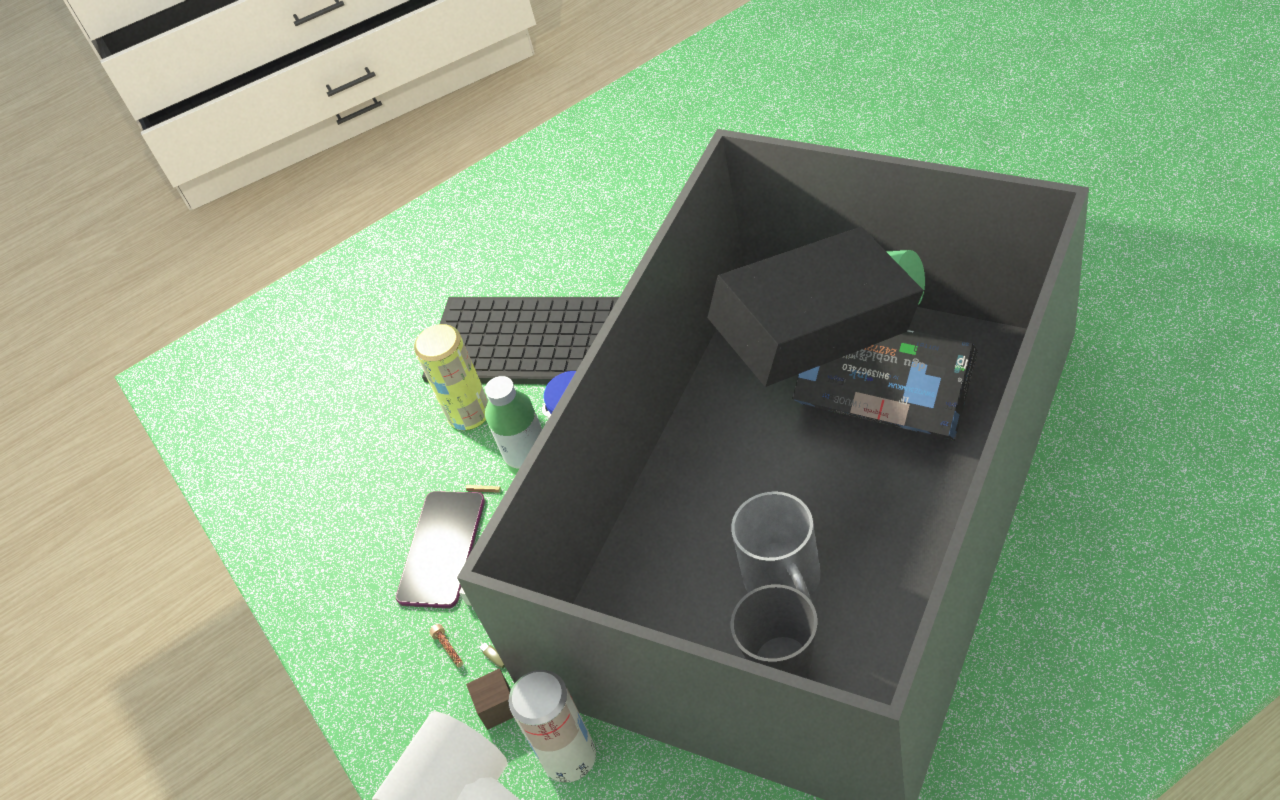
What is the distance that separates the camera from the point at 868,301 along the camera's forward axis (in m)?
1.298

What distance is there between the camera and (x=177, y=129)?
289.5cm

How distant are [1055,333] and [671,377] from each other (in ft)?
1.351

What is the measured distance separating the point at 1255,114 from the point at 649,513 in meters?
0.904

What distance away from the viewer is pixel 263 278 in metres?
2.998

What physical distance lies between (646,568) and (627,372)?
205mm

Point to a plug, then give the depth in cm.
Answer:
(492, 655), 138.8 cm

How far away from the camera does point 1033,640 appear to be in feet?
4.260

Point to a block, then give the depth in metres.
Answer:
[491, 698], 1.324 metres

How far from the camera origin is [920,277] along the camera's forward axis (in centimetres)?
141.5

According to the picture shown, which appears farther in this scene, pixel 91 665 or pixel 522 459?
pixel 91 665

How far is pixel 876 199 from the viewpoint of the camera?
1.470 meters

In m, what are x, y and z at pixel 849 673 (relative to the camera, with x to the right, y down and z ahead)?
(0.200, 0.262, 1.308)

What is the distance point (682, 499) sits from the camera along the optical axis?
4.820 ft

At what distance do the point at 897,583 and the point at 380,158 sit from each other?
2.151 meters

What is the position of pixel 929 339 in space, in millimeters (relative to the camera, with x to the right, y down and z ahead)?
(304, -64, 1436)

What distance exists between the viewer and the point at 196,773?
2266 mm

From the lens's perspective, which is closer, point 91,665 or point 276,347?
point 276,347

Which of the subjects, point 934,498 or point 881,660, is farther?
point 934,498
